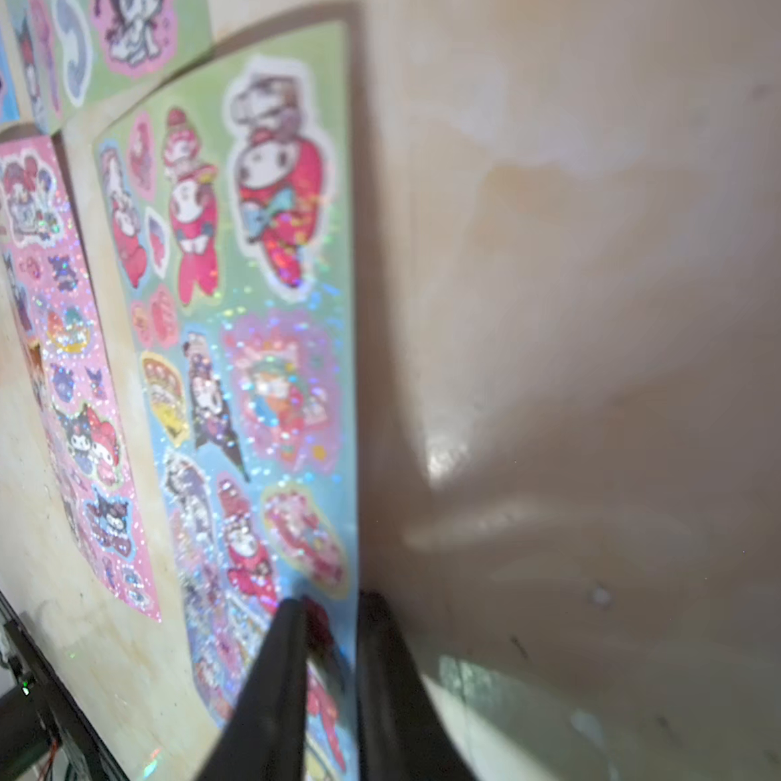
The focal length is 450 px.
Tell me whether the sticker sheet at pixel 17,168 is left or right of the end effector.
Left, I think.
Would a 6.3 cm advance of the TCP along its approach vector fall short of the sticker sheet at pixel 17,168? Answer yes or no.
yes
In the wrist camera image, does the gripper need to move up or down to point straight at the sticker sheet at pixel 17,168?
Shift up, then it points at the sticker sheet at pixel 17,168.
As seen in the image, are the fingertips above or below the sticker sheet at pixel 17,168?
The fingertips appear below the sticker sheet at pixel 17,168 in the image.
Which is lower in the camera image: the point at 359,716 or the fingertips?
In the camera image, the point at 359,716 appears lower than the fingertips.
